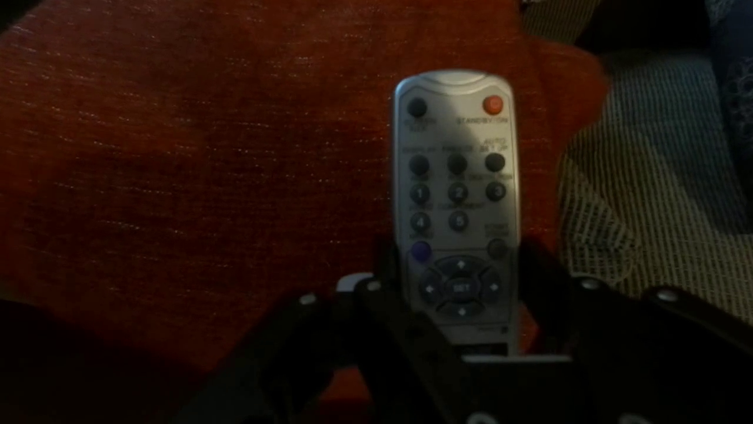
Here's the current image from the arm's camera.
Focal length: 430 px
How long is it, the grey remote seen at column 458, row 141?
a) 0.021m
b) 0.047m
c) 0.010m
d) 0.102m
d

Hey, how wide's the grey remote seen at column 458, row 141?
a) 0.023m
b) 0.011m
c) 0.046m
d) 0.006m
c

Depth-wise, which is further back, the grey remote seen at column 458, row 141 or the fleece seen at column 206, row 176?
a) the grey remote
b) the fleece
b

